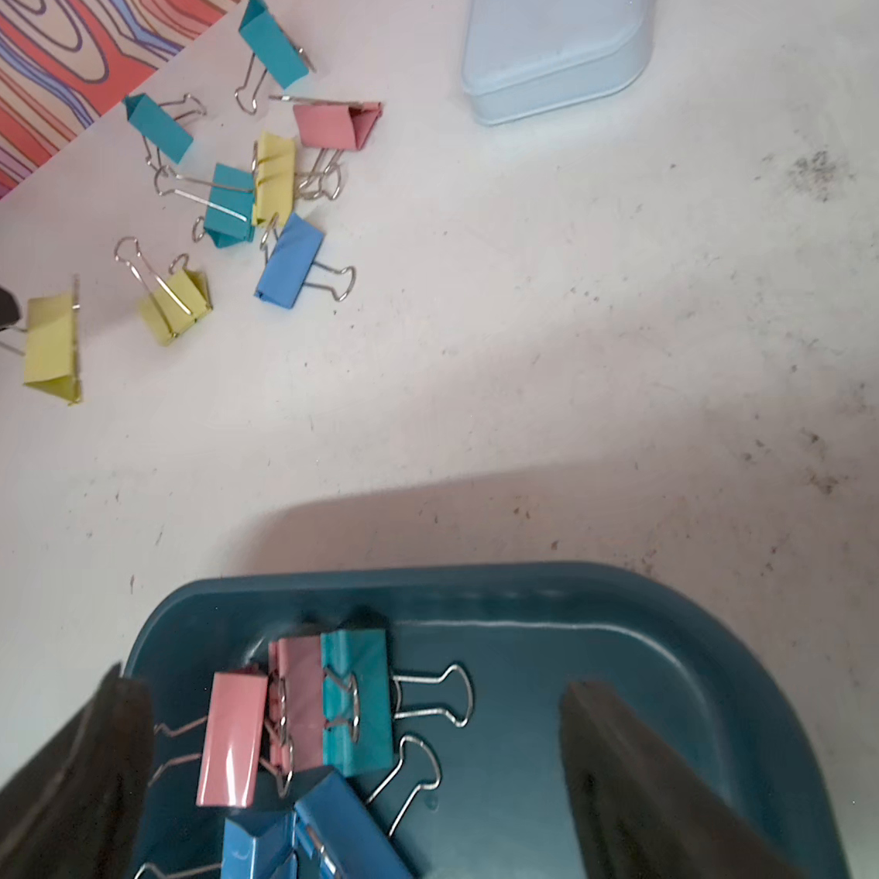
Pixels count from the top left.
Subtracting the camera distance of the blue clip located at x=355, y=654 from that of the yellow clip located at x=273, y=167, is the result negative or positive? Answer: positive
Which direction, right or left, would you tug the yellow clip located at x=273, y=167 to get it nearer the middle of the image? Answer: right
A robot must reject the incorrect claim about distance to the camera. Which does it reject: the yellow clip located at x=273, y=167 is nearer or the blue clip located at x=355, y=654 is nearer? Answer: the yellow clip is nearer
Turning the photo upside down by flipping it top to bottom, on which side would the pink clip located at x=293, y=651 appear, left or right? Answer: left
